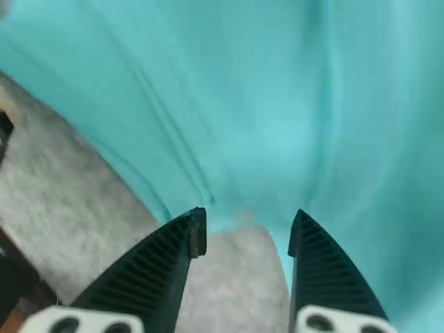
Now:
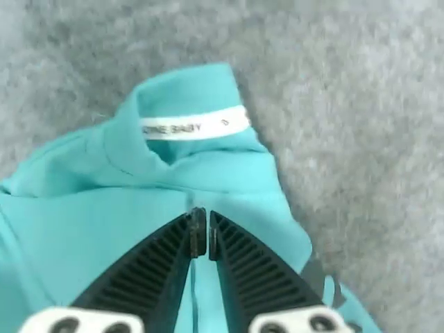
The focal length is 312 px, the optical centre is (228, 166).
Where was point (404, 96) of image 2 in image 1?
out of view
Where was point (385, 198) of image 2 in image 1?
out of view
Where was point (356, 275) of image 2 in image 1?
out of view
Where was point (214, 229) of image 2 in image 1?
moved
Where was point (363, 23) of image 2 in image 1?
out of view
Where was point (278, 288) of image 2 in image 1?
on the gripper
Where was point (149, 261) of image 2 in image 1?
on the gripper
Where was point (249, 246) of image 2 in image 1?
on the gripper
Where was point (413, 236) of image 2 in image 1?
out of view
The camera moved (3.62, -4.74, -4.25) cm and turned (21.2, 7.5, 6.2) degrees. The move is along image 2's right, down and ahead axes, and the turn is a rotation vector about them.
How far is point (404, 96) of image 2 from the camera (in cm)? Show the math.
Match in image 1: out of view, so can't triangulate
Estimated depth ≈ 15.9 cm
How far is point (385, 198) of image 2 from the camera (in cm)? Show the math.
Match in image 1: out of view, so can't triangulate
Estimated depth ≈ 17.1 cm
